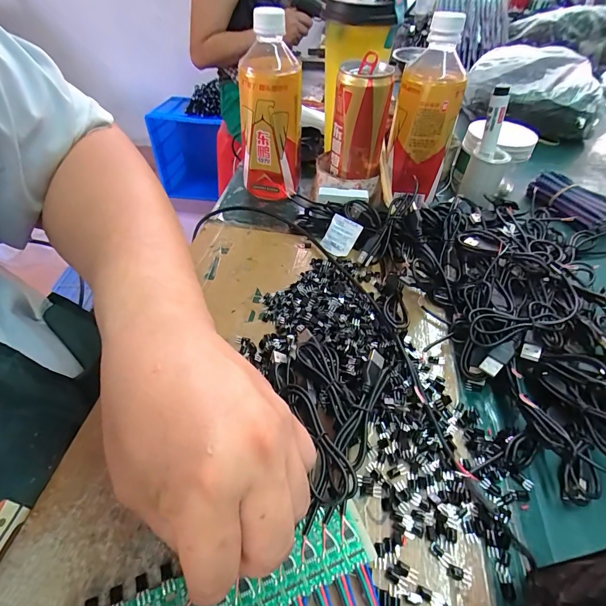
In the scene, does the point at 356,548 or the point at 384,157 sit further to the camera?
the point at 384,157

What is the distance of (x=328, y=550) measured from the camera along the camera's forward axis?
0.193 meters

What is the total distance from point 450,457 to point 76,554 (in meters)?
0.224

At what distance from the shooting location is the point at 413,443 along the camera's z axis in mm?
238

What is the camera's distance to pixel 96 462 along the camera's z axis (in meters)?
0.229

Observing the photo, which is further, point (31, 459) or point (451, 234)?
point (451, 234)

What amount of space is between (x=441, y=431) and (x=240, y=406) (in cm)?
15.8

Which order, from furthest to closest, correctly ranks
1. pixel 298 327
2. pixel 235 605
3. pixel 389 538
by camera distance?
pixel 298 327 → pixel 389 538 → pixel 235 605

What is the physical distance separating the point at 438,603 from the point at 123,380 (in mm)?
191

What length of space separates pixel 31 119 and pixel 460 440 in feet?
1.139

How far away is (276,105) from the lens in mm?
377

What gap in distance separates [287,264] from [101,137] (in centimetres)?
18.7

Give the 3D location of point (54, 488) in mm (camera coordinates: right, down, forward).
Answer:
(-151, 113, 217)

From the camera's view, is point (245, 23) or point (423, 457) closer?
point (423, 457)

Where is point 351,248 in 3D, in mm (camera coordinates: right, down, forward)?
(51, -57, 375)

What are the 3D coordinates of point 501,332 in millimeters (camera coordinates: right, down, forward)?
(150, 23, 269)

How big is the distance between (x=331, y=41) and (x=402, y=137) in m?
0.134

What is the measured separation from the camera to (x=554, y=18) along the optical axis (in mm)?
816

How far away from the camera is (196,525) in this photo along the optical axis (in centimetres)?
13.2

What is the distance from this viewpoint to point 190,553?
0.133m

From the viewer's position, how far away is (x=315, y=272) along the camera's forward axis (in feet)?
1.153

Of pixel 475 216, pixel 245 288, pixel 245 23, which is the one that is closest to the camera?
pixel 245 288

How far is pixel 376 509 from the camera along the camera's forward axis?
0.698 ft
